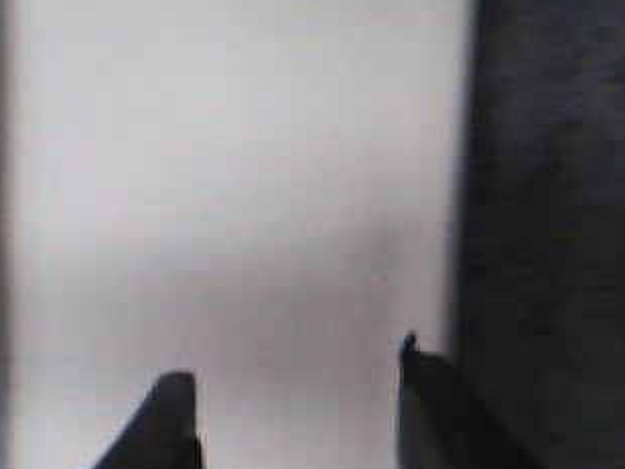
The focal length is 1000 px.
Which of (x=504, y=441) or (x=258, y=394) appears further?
(x=258, y=394)

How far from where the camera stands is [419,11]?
0.165 metres

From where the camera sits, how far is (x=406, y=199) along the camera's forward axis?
0.169 m

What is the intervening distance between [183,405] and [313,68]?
83mm

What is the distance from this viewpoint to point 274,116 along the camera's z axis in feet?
0.563

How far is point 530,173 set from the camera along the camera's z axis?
17.1 centimetres

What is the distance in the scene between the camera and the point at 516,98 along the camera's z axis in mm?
170

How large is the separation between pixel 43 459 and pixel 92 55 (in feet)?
0.235

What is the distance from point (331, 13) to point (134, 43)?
1.38 inches

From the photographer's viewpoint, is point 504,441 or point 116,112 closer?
point 504,441

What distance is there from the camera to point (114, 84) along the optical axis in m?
0.174

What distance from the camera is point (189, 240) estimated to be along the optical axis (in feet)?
0.572

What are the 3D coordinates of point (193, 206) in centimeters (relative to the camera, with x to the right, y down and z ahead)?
(-2.1, -0.5, 17.4)

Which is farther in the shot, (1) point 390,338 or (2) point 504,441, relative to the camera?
(1) point 390,338

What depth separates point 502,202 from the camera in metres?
0.171

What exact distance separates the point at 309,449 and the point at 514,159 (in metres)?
0.061

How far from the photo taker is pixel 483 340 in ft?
0.567

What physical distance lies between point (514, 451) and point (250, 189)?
89mm

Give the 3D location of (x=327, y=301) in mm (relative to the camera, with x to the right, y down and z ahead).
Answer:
(3, 11, 173)

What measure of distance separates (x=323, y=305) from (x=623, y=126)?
2.32 inches

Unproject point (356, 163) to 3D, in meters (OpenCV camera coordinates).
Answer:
(0.007, -0.012, 0.171)
